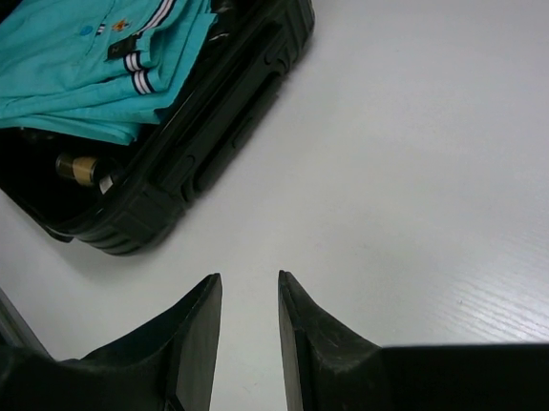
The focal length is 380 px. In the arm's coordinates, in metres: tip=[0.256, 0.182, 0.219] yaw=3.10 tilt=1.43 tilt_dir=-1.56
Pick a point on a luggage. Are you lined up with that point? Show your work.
Luggage: pixel (213, 143)
Going straight down, the gripper lands at: (344, 370)
Offset right in the image ≈ -0.097 m
Offset up in the image ≈ 0.225 m
Image right, in the arm's axes = (cos(yaw), sin(yaw)) = (cos(3.10), sin(3.10)) = (-0.999, 0.042)
Image up, in the arm's axes = (-sin(yaw), cos(yaw)) = (-0.042, -0.999)
Move = offset right × image right + offset up × image up = -0.097 × (-0.999, 0.042) + 0.225 × (-0.042, -0.999) = (0.087, -0.229) m
Goal = tip + move = (0.256, 0.182) + (0.087, -0.229) = (0.343, -0.047) m
Distance to move = √(0.087² + (-0.229)²) = 0.245 m
Lined up (within 0.02 m)? 0.245 ≥ 0.02, so no
